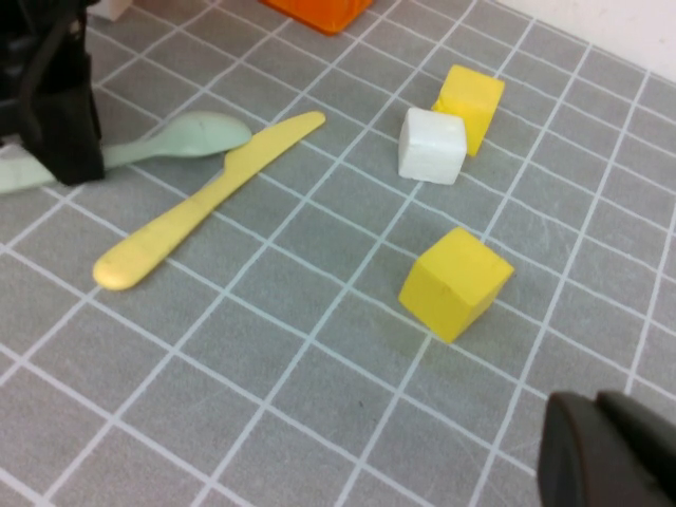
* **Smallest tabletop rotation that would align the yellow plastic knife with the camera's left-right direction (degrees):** 58
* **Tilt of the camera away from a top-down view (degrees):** 39
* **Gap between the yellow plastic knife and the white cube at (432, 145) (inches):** 2.0
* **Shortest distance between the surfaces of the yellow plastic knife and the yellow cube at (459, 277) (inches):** 4.1
